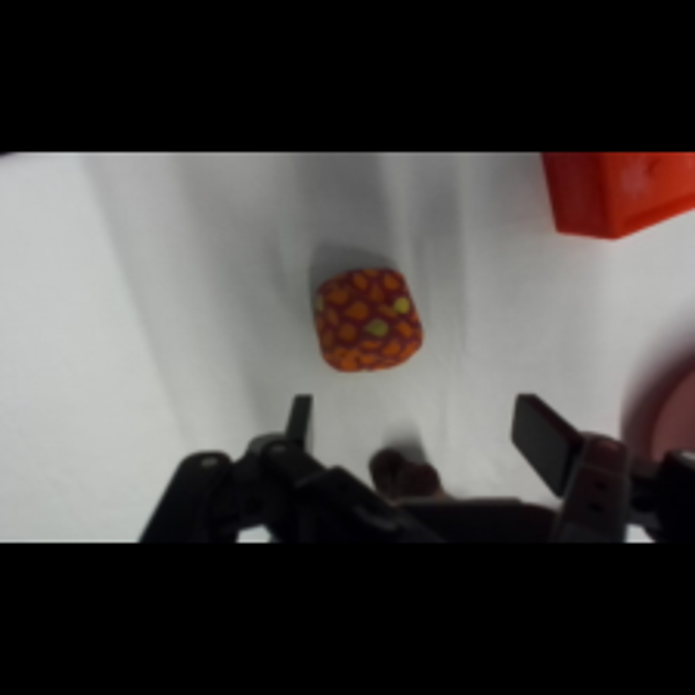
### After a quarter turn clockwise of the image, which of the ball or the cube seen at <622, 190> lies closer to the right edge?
the cube

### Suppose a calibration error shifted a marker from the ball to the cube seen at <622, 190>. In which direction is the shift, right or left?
right

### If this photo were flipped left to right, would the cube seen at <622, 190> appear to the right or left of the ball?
left

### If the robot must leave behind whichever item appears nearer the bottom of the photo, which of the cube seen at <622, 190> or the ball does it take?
the cube

